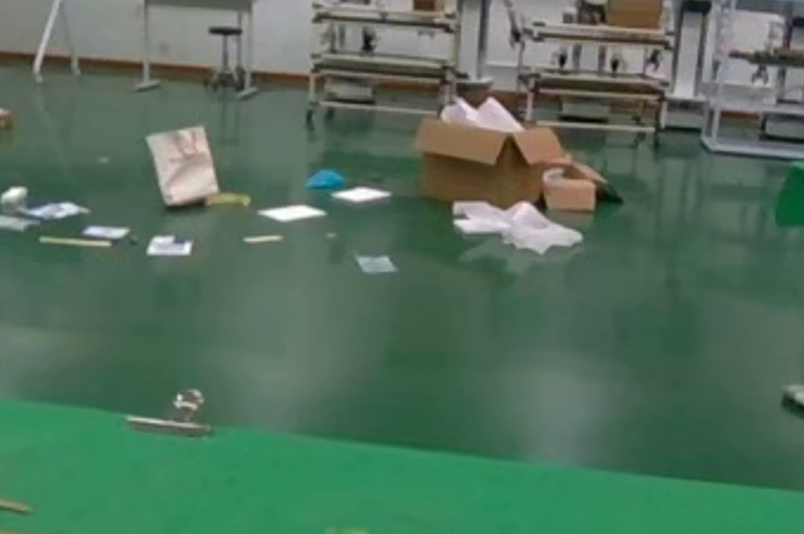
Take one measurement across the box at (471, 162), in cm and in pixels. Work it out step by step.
True size ~ 58.4 cm
Opposite edges: (425, 159), (543, 169)
Size in the image = sqrt((543 - 425)**2 + (169 - 159)**2) = 118 px
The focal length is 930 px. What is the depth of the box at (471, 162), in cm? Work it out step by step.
Distance from the camera = focal length * true size / size in the image = 930 * 58.4 / 118 = 460.3 cm
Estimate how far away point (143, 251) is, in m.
3.669
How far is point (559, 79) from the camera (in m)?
6.328
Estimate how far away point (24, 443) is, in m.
0.765
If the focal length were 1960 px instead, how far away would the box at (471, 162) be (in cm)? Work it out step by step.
Distance from the camera = focal length * true size / size in the image = 1960 * 58.4 / 118 = 970.0 cm
